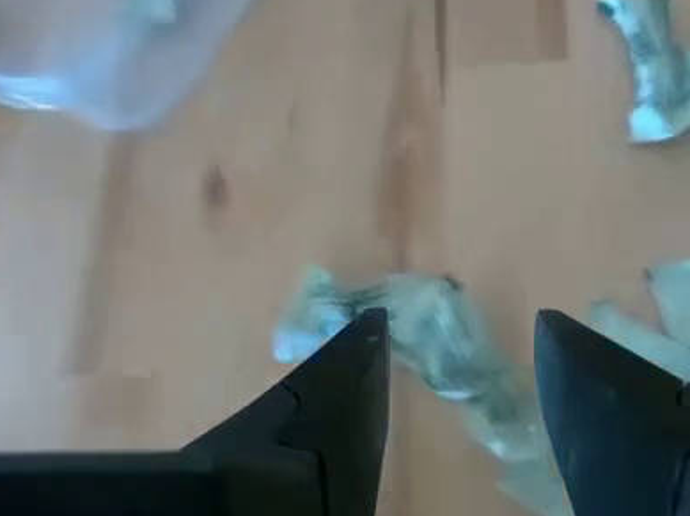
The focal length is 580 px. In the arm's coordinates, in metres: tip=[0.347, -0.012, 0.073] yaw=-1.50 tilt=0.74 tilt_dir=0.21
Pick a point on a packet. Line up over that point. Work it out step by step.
Packet: at (680, 87)
Where the gripper would land: (476, 381)
Offset right in the picture ≈ 0.068 m
Offset up in the picture ≈ 0.087 m
Picture right, in the arm's axes = (cos(yaw), sin(yaw)) = (cos(-1.50), sin(-1.50)) = (0.071, -0.997)
Picture up, in the arm's axes = (-sin(yaw), cos(yaw)) = (0.997, 0.071)
Move = offset right × picture right + offset up × picture up = 0.068 × (0.071, -0.997) + 0.087 × (0.997, 0.071) = (0.092, -0.062) m
New position = tip + move = (0.347, -0.012) + (0.092, -0.062) = (0.439, -0.074) m
Distance to move = √(0.092² + (-0.062)²) = 0.111 m
Lined up before moving (within 0.02 m)? 0.111 ≥ 0.02, so no
